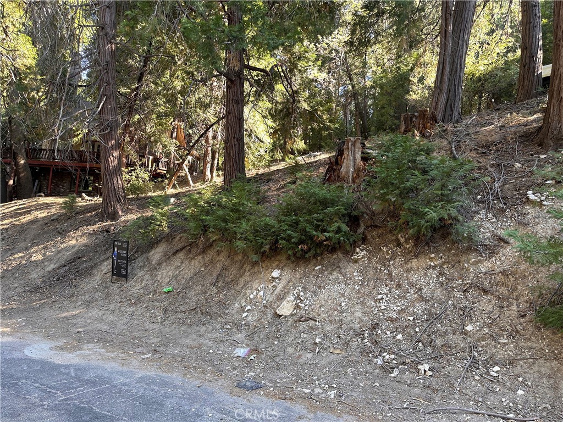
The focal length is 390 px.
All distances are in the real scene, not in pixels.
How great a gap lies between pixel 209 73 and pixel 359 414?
7.19m

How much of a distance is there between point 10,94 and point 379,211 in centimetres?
1250

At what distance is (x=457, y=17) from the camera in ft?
31.9

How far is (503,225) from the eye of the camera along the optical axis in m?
6.08

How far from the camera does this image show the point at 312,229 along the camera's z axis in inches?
267

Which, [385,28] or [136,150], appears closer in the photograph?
[385,28]

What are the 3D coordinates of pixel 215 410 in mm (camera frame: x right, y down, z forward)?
(-686, 2080, 4066)

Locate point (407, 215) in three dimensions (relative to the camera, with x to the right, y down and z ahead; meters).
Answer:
(1.99, 0.07, 6.16)

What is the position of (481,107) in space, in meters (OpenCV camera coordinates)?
(7.63, -3.93, 14.84)

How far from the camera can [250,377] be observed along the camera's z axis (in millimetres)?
5055

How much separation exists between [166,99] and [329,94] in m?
6.61

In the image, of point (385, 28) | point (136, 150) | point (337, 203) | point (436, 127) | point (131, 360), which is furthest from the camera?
point (136, 150)

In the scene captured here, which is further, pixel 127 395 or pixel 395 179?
pixel 395 179

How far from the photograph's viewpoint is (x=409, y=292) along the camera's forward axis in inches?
228

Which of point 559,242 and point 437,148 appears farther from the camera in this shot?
point 437,148

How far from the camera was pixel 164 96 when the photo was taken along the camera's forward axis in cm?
1292

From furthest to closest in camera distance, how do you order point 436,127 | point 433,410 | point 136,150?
point 136,150
point 436,127
point 433,410

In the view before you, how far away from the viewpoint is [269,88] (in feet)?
39.8

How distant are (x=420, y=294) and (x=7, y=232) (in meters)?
14.8

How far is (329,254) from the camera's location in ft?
23.1

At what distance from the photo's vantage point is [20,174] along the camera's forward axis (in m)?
21.5

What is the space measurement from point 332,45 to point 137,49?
7.58m

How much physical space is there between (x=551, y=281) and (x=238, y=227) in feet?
17.0
